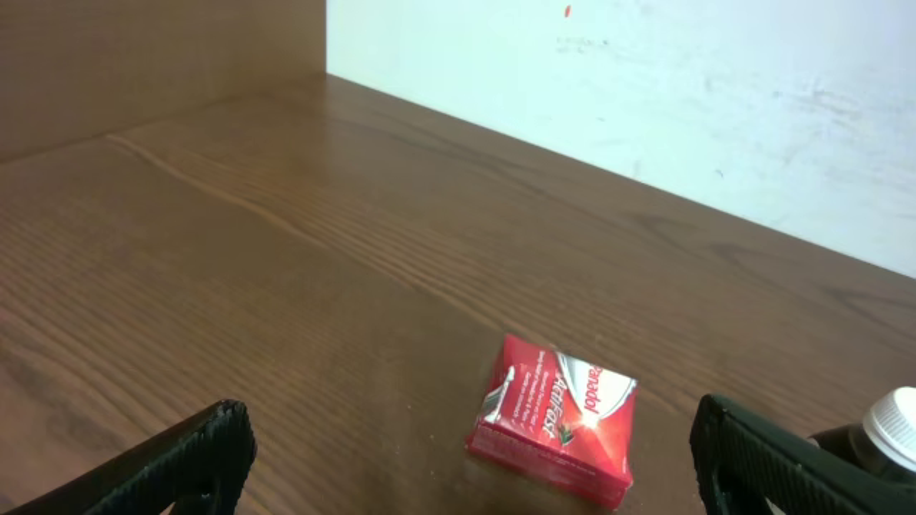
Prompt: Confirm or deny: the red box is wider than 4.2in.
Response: no

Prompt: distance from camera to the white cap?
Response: 7.5in

